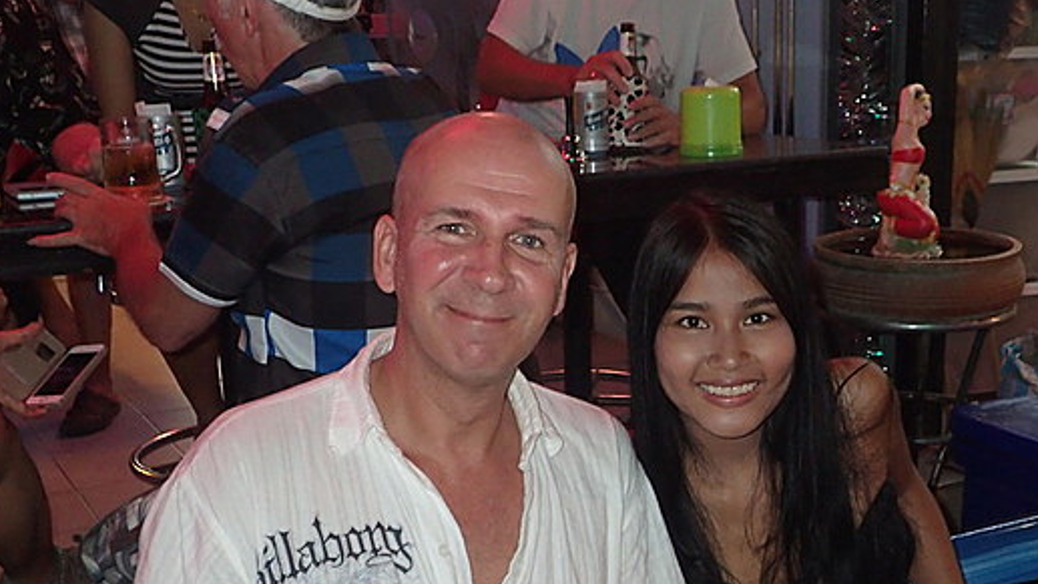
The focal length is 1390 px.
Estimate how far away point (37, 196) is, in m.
1.984
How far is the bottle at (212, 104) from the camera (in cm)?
220.0
